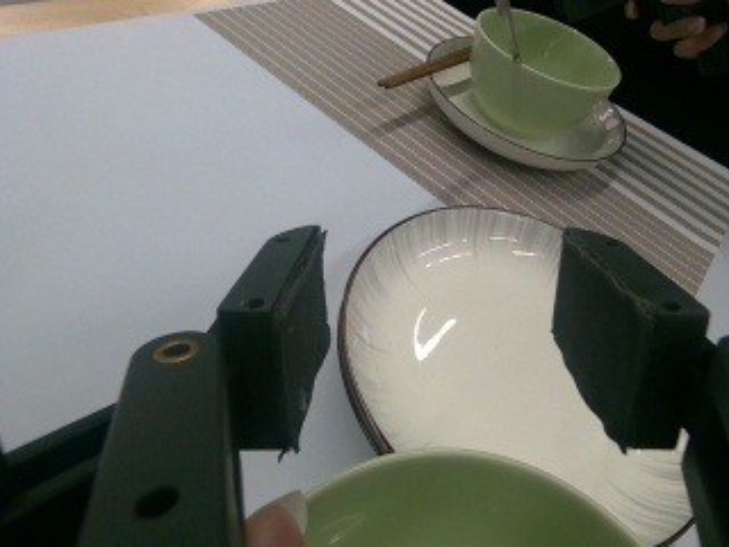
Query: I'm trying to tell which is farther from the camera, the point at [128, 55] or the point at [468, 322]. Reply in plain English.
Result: The point at [128, 55] is further.
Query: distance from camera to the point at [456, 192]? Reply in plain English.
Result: 34.6 centimetres or so.
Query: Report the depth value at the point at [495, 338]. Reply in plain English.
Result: 25.6 centimetres or so.
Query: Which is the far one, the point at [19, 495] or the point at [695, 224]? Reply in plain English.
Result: That's the point at [695, 224].
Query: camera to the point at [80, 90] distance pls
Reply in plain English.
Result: 33.3 centimetres from the camera.
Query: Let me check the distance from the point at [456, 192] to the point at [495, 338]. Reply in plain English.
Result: My estimate is 12.9 centimetres.
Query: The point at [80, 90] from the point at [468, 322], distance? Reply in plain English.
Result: I get 28.8 centimetres.
